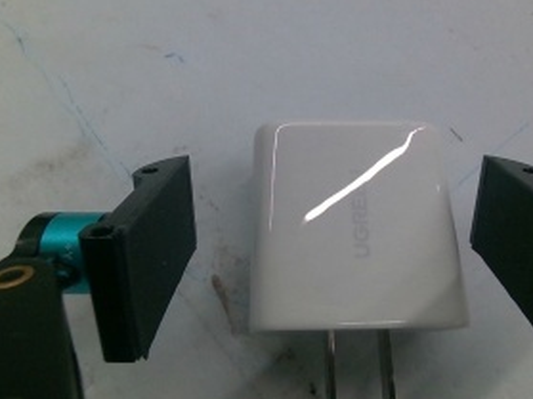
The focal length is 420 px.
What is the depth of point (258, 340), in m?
0.107
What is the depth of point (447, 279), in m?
0.088
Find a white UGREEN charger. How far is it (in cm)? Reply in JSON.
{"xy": [356, 266], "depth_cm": 8.8}
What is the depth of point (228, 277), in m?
0.113
